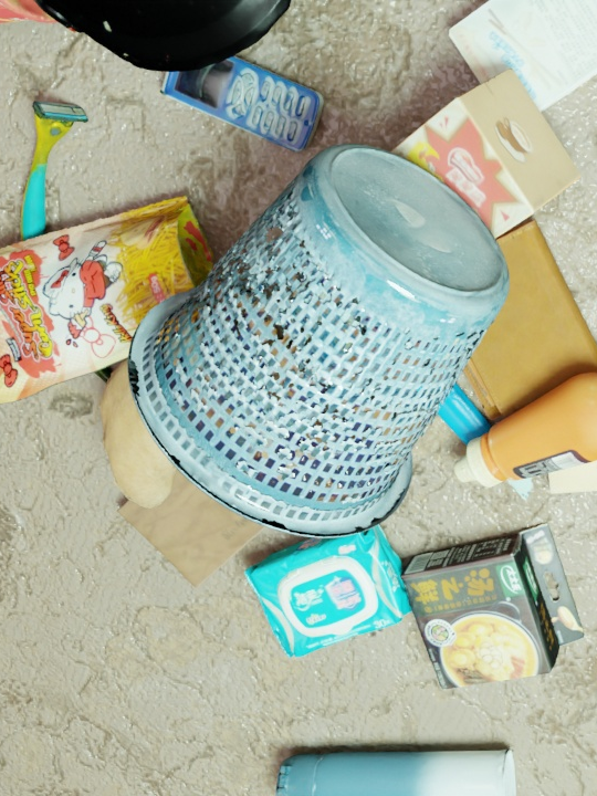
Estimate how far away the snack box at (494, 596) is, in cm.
86.2
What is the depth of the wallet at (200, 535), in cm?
89.0
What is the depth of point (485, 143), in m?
0.687
